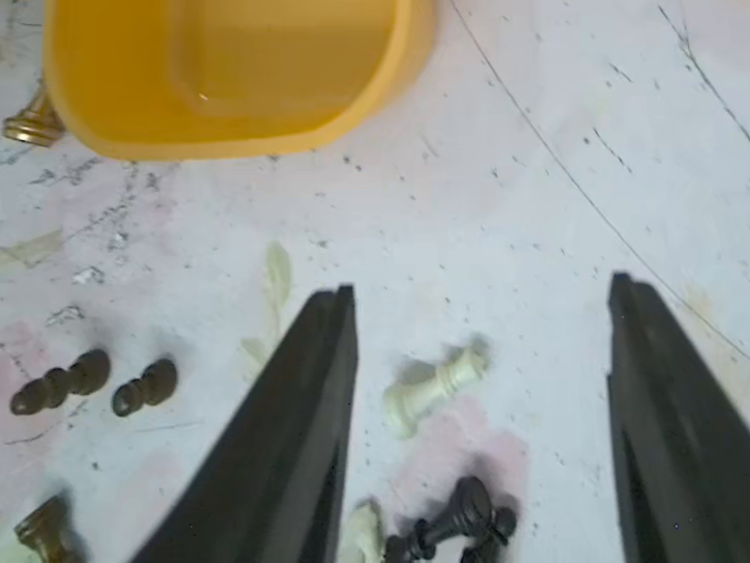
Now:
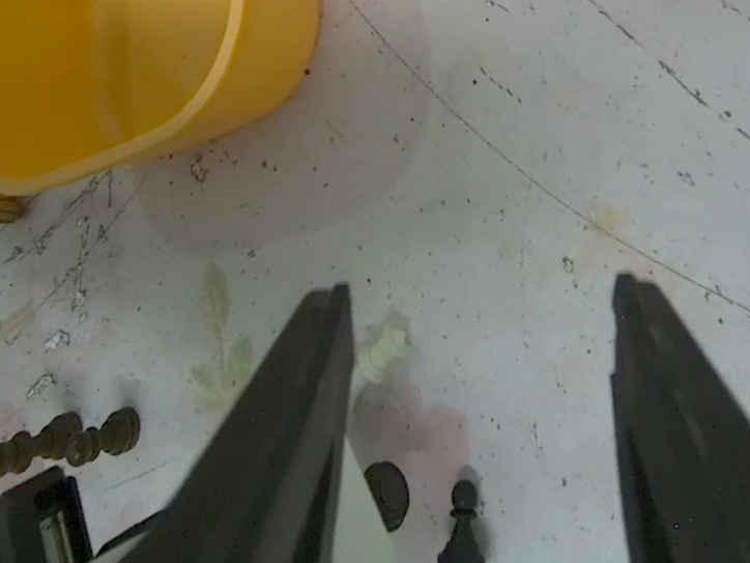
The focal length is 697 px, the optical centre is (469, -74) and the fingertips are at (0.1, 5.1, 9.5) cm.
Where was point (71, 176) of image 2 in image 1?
[189, 162]
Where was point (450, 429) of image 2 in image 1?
[512, 454]
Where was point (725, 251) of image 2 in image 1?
out of view
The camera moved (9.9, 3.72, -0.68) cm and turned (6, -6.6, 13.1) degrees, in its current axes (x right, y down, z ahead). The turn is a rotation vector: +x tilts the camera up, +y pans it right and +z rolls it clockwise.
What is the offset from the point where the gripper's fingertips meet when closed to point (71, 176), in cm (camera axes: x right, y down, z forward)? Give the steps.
In image 1: (189, 162)
Lens distortion: small
With the camera's turn undone = (189, 162) rotated by (-6, 6.6, -13.1) degrees = (336, 286)
Disparity in x = 336 − 71 = 265 px
Pixels from centre = 336 − 469 = -133 px
Depth = (focal length × move right − pixels from centre × move ahead) ÷ disparity = (697 × 9.9 − (-133) × (-0.68)) ÷ 265 = (6900.3 − 90.44) ÷ 265 = 6809.86 ÷ 265 = 25.7 cm
Right of the camera ≈ -14.7 cm
Down from the camera ≈ 8.6 cm
Offset = (right, down, depth) − fingertips = (-14.7, 8.6, 25.7) − (0.1, 5.1, 9.5) = (-14.8, 3.5, 16.2) cm
Between the fingers? no
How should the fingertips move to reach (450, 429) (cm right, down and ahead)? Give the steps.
In image 1: (512, 454)
Lens distortion: small
With the camera's turn undone = (512, 454) rotated by (-6, 6.6, -13.1) degrees = (743, 558)
Disparity in x = 743 − 450 = 293 px
Pixels from centre = 743 − 469 = 274 px
Depth = (focal length × move right − pixels from centre × move ahead) ÷ disparity = (697 × 9.9 − 274 × (-0.68)) ÷ 293 = (6900.3 − (-186.32)) ÷ 293 = 7086.62 ÷ 293 = 24.2 cm
Right of the camera ≈ -0.7 cm
Down from the camera ≈ 16.3 cm
Offset = (right, down, depth) − fingertips = (-0.7, 16.3, 24.2) − (0.1, 5.1, 9.5) = (-0.8, 11.2, 14.7) cm
Between the fingers? no
